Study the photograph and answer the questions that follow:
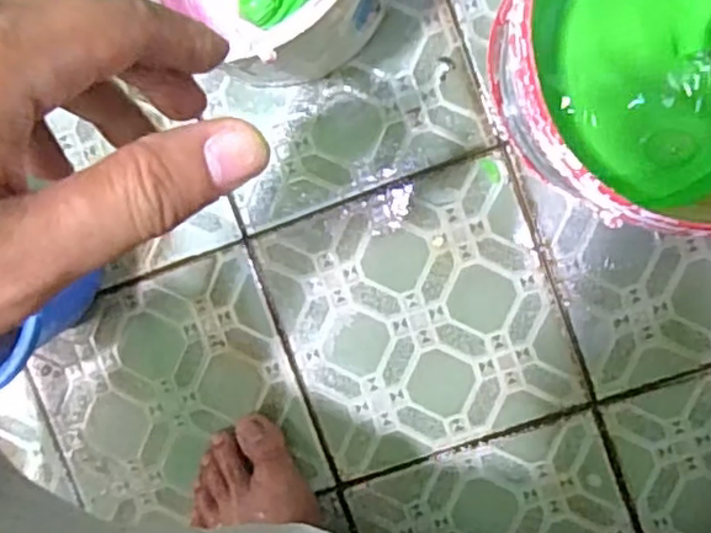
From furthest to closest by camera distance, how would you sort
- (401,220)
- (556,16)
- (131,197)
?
(401,220)
(556,16)
(131,197)

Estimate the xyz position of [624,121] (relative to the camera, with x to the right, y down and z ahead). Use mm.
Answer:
(184, -100, 502)

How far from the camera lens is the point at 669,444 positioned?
556mm

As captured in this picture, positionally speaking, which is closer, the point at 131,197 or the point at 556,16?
the point at 131,197

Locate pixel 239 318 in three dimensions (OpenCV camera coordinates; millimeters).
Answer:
(-88, 39, 587)

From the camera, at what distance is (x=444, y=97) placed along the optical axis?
0.54 meters

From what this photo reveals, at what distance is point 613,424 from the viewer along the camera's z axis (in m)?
0.56

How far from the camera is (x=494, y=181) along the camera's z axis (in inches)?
21.40

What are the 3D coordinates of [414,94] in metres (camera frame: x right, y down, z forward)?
(0.045, -0.127, 0.544)

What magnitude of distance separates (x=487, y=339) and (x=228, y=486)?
228 millimetres

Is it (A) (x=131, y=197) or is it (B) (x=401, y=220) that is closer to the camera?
(A) (x=131, y=197)

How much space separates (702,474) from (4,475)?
1.527 feet

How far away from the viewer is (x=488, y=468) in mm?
576

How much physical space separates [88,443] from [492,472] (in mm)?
324

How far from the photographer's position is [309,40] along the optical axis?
54.1 centimetres

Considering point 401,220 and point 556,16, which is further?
point 401,220

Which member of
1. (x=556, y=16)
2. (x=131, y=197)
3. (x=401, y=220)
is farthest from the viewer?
(x=401, y=220)

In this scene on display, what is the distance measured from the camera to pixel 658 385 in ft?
1.81

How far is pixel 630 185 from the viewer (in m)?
0.51

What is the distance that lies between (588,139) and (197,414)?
1.186 feet

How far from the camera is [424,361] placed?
0.57 metres

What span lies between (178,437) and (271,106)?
0.27 meters

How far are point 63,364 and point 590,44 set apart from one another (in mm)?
470
